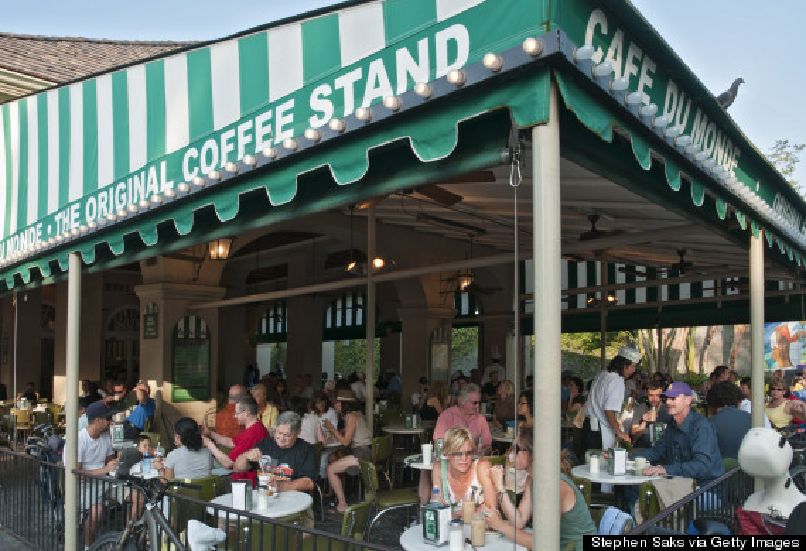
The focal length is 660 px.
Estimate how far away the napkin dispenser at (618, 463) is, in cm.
501.6
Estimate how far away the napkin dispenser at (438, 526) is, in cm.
342.6
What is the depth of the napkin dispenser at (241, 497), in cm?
426.2
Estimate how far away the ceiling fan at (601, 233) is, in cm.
623.4
